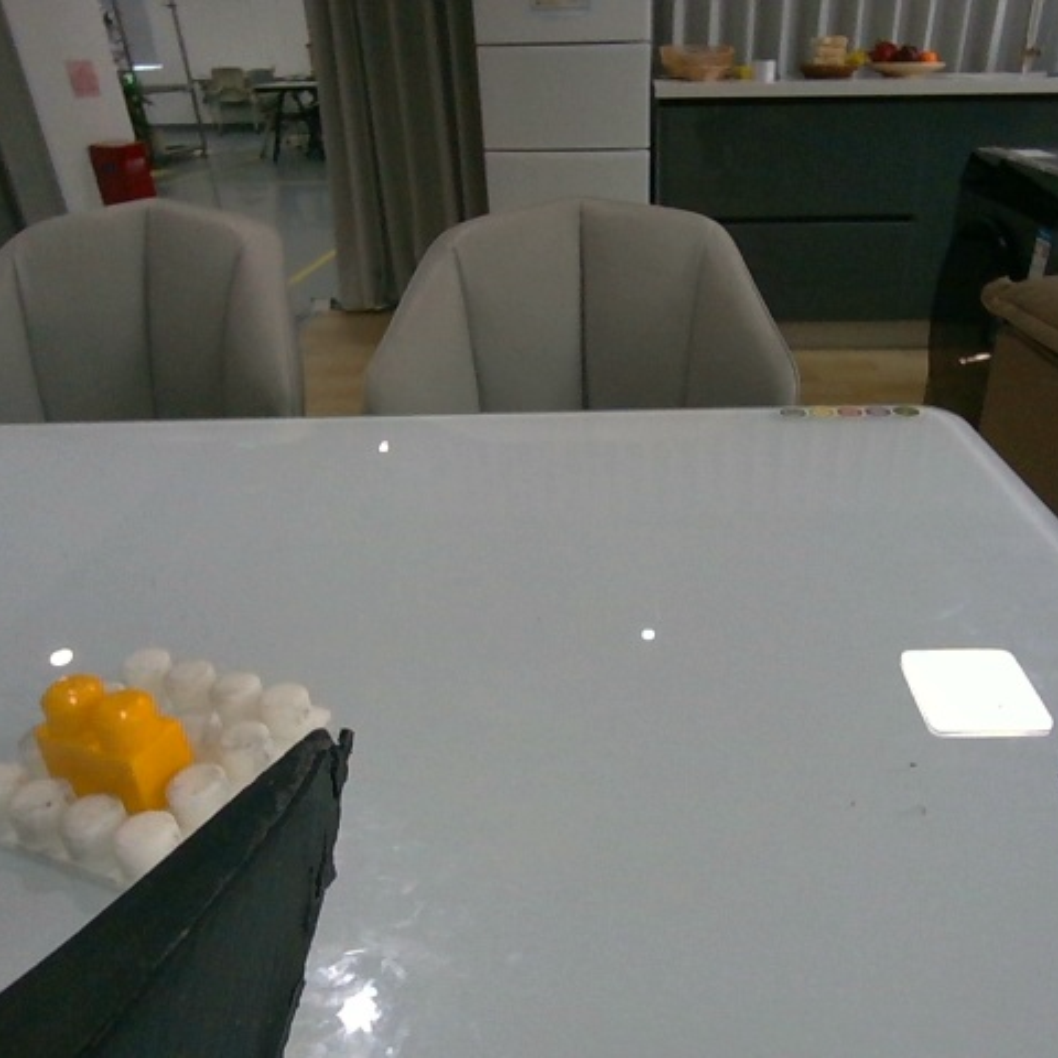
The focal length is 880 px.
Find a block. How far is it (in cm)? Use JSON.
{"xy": [106, 739], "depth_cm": 39.5}
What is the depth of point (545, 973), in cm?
36.0
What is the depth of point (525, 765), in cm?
46.2
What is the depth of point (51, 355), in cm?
105.6
